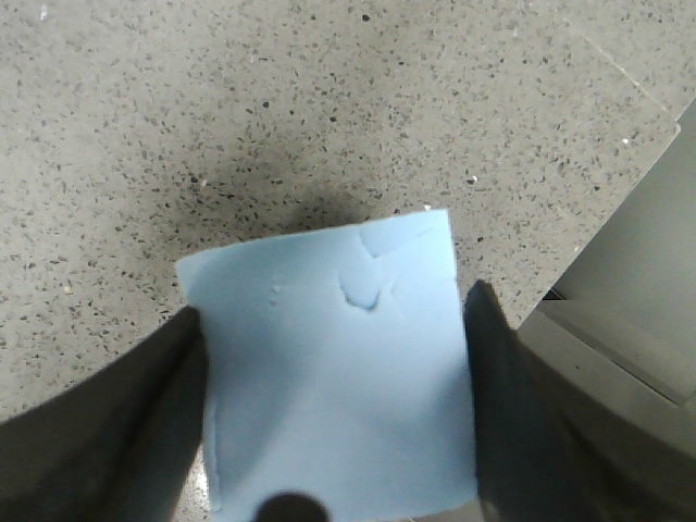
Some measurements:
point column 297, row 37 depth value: 23.4 centimetres.
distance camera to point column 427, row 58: 23.8 centimetres.
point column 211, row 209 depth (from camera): 22.9 centimetres.
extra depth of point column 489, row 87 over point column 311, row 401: 13.5 centimetres.
